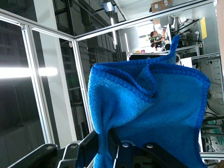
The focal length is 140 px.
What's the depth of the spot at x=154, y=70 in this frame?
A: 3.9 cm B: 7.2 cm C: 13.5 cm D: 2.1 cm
C
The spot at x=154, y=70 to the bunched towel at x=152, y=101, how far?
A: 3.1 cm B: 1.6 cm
A
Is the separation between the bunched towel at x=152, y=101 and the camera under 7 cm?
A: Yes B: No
B
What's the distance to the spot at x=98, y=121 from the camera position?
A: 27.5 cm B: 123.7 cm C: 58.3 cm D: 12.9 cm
D
